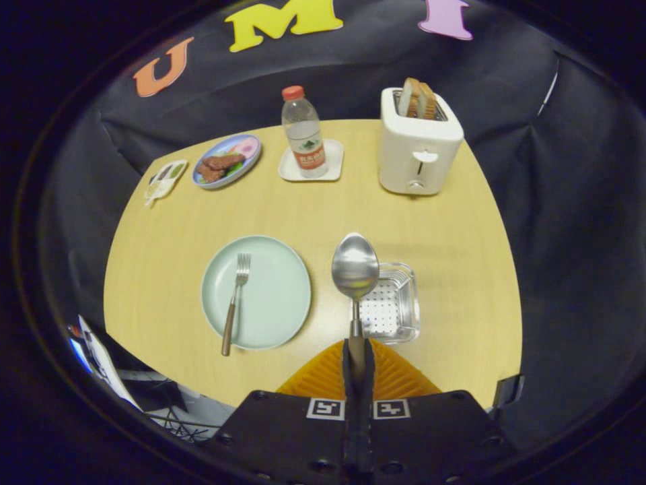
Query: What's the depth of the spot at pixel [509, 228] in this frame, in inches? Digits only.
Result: 23.8
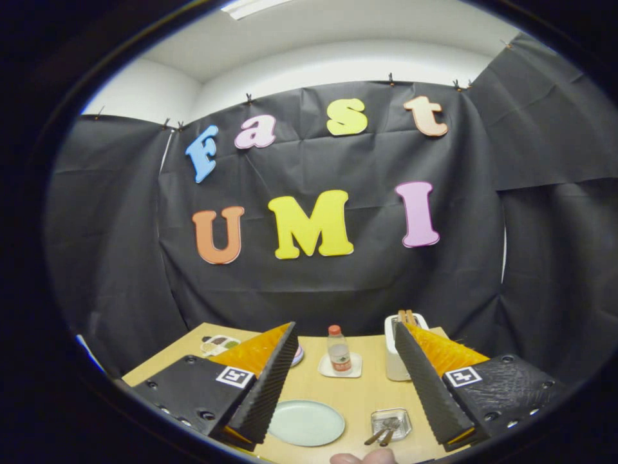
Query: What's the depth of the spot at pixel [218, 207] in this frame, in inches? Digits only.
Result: 36.9
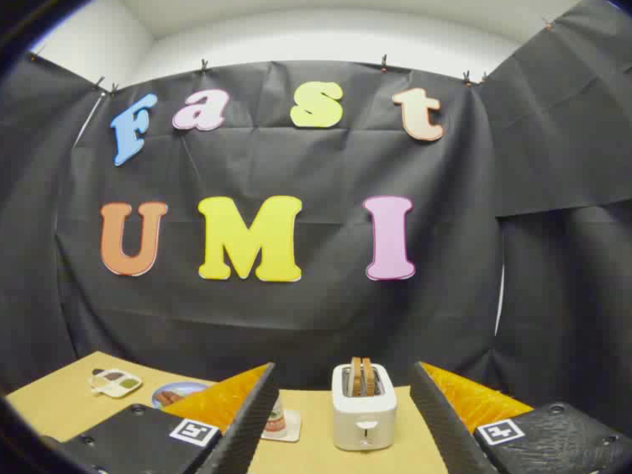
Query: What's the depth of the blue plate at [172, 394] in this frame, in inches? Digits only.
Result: 20.5
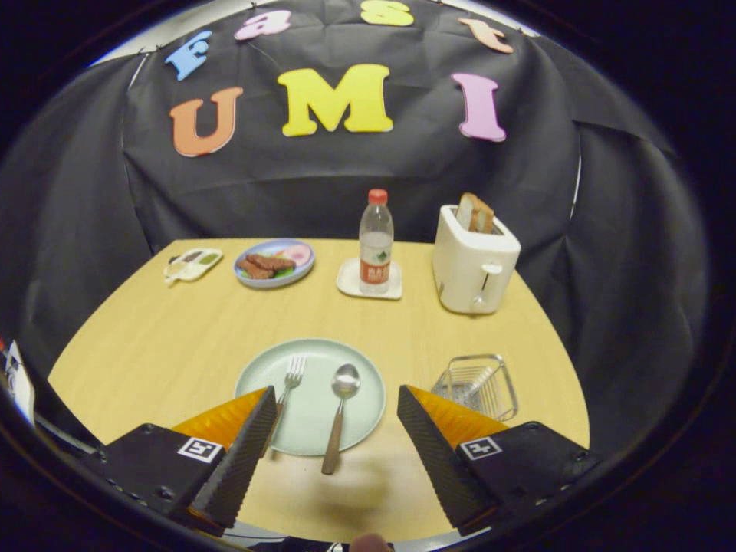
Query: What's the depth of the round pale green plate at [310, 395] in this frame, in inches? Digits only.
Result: 11.4
